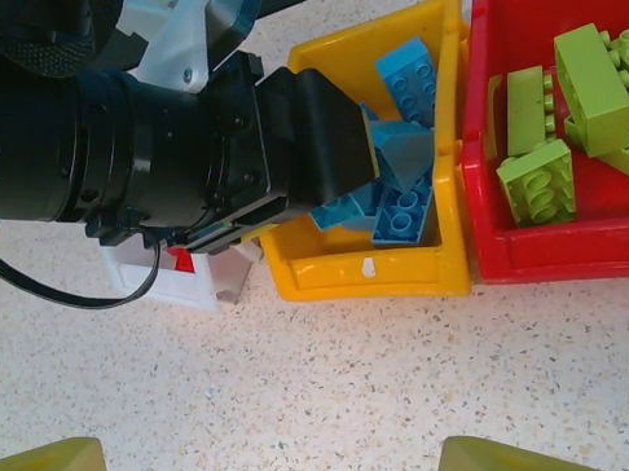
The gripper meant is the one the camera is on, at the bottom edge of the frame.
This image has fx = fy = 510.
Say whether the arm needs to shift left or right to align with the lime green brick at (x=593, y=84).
With respect to the fingers, the lime green brick at (x=593, y=84) is located on the right.

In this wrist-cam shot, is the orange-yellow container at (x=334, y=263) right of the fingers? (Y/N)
Y

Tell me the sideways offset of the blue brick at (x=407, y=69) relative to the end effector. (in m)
Compared with the fingertips, the blue brick at (x=407, y=69) sits off to the side by 0.087 meters right.

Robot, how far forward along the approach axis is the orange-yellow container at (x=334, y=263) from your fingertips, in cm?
For the fingertips to be even with the orange-yellow container at (x=334, y=263), the arm must advance 20.7 centimeters.

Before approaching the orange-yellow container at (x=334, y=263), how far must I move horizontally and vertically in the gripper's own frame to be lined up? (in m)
To line the gripper up with the orange-yellow container at (x=334, y=263) in its own frame, it should move 0.040 meters right and 0.056 meters down.

